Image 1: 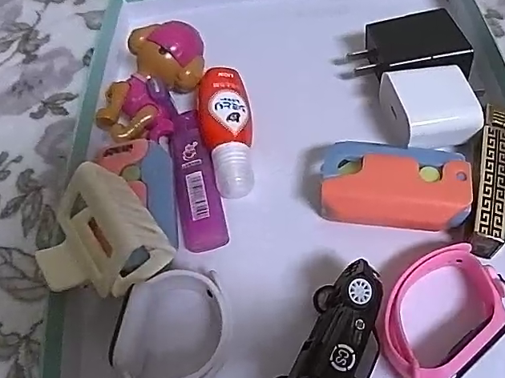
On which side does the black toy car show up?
Right
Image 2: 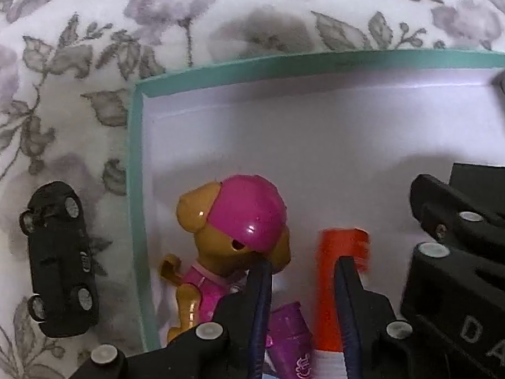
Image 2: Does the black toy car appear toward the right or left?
Left
